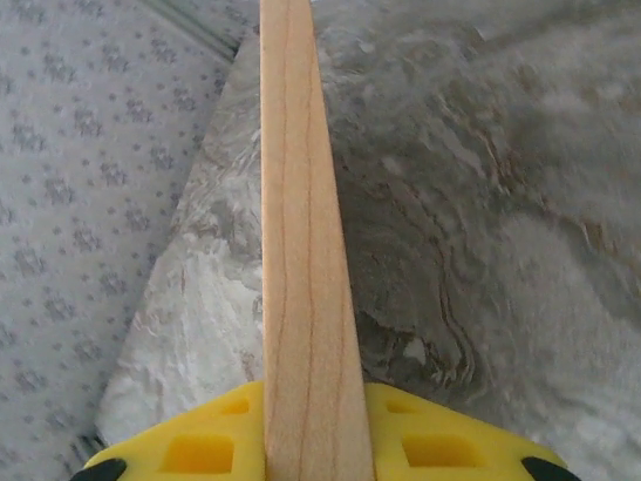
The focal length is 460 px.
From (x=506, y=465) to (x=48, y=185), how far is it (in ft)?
2.55

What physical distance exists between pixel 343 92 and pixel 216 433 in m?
0.51

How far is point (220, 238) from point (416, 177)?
1.027 ft

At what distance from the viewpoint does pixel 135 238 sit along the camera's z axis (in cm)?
78.8

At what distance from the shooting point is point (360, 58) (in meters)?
0.54

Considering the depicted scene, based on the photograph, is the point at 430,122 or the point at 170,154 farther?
the point at 170,154

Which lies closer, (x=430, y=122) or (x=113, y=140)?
(x=430, y=122)

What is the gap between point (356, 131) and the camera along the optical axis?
49.8 cm

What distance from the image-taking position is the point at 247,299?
0.54m

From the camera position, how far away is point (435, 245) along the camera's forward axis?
0.38 metres

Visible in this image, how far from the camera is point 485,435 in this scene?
0.228 ft

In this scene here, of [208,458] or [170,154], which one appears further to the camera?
[170,154]

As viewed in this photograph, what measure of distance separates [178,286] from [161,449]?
2.072 ft

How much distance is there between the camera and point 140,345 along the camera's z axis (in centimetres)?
69.9

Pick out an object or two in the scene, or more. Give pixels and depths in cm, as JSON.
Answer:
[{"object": "table", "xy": [506, 188], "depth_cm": 35.1}]

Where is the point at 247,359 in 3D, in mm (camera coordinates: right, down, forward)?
(-80, 131, 506)

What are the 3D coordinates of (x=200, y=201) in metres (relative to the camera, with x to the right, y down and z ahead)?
(-0.185, -0.061, 0.707)

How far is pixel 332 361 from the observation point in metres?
0.07
